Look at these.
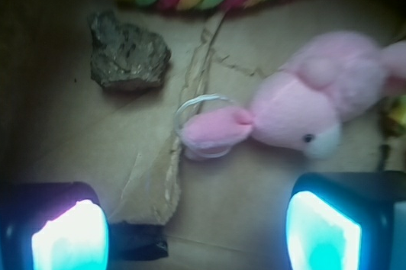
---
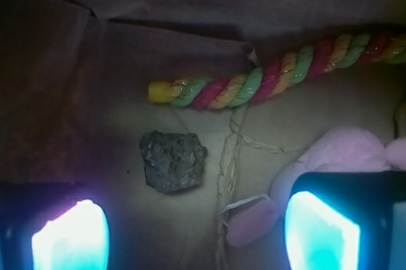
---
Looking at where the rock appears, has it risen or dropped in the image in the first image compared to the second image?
risen
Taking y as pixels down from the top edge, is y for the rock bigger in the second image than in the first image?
yes
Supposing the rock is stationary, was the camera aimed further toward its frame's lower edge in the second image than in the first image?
no
